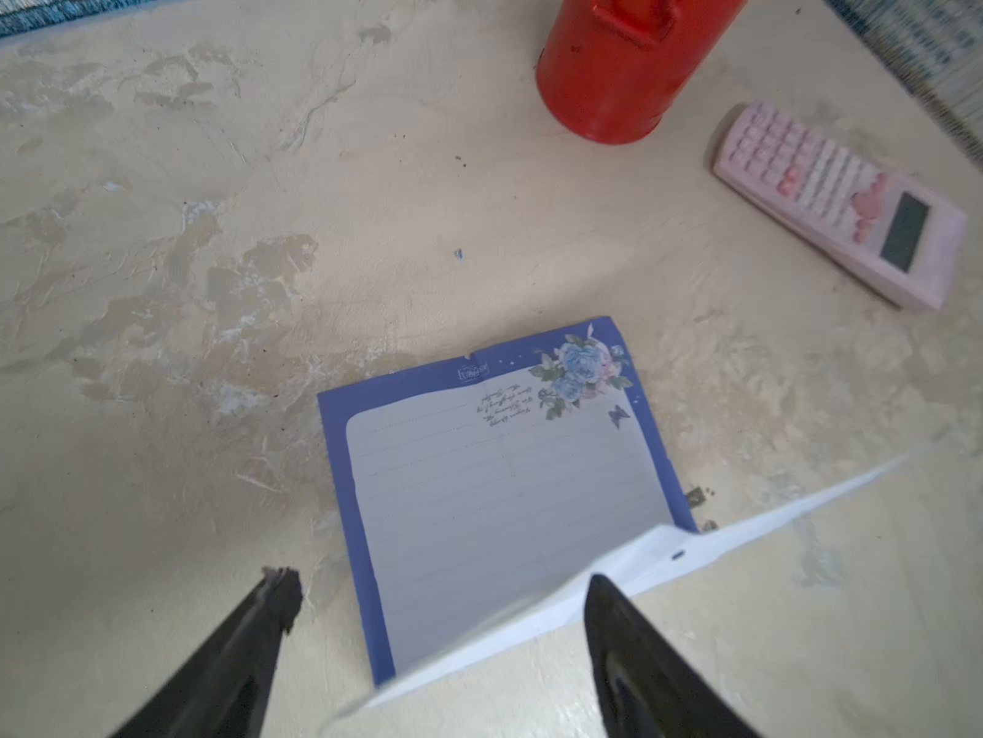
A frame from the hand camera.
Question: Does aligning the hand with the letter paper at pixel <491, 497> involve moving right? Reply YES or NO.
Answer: YES.

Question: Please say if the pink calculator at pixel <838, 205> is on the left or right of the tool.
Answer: To reach the pink calculator at pixel <838, 205>, the hand has to go right.

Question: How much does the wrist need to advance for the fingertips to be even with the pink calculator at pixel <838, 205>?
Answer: The forward offset of the pink calculator at pixel <838, 205> from the gripper's fingertips along the approach axis is 20.7 cm.

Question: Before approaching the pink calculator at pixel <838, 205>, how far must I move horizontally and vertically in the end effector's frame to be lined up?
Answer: To center the pink calculator at pixel <838, 205> on the tool axis, the gripper moves 25.1 cm to the right and 5.1 cm up.

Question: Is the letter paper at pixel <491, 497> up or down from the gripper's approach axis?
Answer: To aim directly at the letter paper at pixel <491, 497>, the end effector must shift, in its own frame, down.

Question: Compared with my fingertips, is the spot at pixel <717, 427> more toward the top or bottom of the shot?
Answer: The spot at pixel <717, 427> is closer to the top edge than the fingertips.

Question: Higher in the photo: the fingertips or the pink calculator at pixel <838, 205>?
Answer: The pink calculator at pixel <838, 205> is higher in the photo.

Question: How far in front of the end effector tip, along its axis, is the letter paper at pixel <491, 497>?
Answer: The approach depth from the fingertips to the letter paper at pixel <491, 497> is about 8.4 cm.

